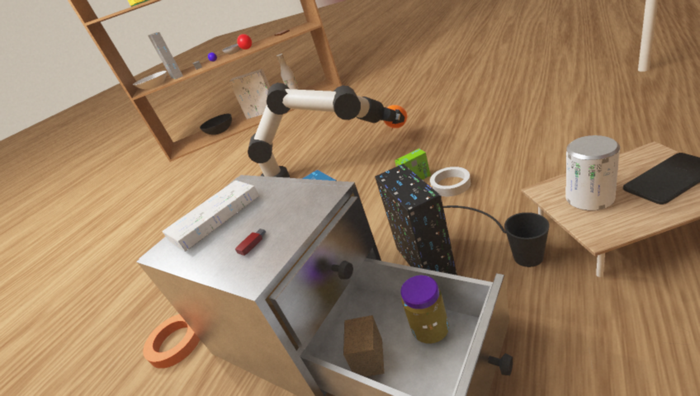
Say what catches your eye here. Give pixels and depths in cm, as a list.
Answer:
- box (363, 346): 57.3 cm
- jar (424, 308): 57.2 cm

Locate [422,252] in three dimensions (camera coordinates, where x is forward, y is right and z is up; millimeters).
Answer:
(676, 127, -95)

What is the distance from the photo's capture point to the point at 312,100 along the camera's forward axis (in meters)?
1.073

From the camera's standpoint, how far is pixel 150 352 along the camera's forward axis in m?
0.774

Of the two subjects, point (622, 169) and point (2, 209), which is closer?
point (622, 169)

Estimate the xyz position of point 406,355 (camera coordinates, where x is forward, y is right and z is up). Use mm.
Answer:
(613, 90, -252)

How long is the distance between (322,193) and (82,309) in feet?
2.690

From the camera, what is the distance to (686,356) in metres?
0.510

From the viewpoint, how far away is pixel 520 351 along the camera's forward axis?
0.581 meters

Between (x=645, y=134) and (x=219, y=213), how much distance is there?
982mm

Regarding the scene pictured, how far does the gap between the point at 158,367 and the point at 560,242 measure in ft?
2.697

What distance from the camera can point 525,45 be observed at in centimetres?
165.3

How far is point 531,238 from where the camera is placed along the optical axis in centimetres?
65.1

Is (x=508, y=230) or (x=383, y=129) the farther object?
(x=383, y=129)

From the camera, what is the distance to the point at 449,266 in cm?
71.4

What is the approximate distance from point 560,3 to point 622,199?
5.945 feet

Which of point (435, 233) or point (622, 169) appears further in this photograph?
point (622, 169)

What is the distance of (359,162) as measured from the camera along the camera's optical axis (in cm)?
122.6
